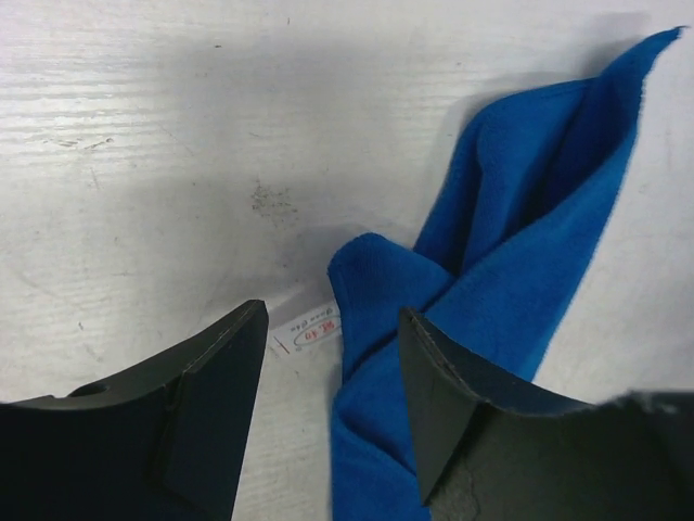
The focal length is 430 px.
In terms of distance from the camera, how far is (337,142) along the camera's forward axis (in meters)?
0.170

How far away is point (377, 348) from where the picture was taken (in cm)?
19.4

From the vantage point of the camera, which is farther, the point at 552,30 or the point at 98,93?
the point at 552,30

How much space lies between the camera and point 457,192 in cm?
18.8

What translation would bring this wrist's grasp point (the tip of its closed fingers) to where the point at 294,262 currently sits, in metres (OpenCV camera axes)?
(-0.016, -0.018, 0.031)

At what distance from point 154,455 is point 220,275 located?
110mm

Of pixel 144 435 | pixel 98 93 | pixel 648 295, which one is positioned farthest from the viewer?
pixel 648 295

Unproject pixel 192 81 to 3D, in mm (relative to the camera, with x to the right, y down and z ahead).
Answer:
(-53, -64, 147)

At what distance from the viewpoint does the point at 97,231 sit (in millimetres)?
153

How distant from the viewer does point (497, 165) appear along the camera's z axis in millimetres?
172

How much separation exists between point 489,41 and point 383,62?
0.049 meters

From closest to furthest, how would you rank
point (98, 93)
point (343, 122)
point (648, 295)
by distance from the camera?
1. point (98, 93)
2. point (343, 122)
3. point (648, 295)

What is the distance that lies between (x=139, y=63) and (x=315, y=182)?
7.3 centimetres

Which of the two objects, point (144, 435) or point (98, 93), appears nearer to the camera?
point (144, 435)

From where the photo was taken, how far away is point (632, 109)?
0.538 feet

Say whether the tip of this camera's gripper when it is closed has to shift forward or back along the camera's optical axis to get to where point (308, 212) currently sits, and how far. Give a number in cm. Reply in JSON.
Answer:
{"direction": "forward", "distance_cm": 2.6}

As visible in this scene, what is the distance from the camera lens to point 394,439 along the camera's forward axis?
8.21 inches

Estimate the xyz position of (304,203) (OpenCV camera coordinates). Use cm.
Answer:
(-1.6, -2.5, 17.3)

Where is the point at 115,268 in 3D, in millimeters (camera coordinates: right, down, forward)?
(-86, 1, 158)

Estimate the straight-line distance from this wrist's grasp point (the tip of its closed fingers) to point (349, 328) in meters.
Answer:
0.041

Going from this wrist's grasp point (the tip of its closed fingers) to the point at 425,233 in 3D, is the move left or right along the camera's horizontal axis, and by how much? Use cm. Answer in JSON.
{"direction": "right", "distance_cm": 4.2}

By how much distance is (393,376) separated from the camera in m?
0.201

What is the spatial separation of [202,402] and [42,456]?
42 mm

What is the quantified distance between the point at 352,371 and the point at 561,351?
0.135 metres

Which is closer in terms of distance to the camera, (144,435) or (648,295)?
(144,435)

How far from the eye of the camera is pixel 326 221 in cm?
17.9

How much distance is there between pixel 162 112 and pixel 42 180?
0.151 feet
